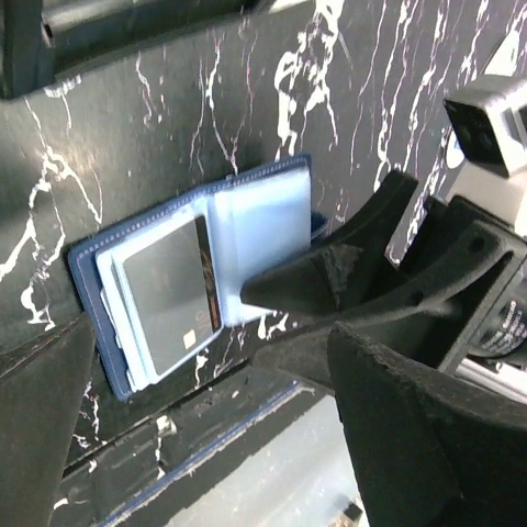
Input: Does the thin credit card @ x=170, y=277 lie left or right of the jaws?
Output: Left.
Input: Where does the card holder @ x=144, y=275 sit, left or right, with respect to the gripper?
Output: Left, as far as I can tell.
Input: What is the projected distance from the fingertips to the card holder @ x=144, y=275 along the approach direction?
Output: 5.4 centimetres in the pointing direction.
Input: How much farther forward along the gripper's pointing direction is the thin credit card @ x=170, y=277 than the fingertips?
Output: Around 6.2 centimetres to go.
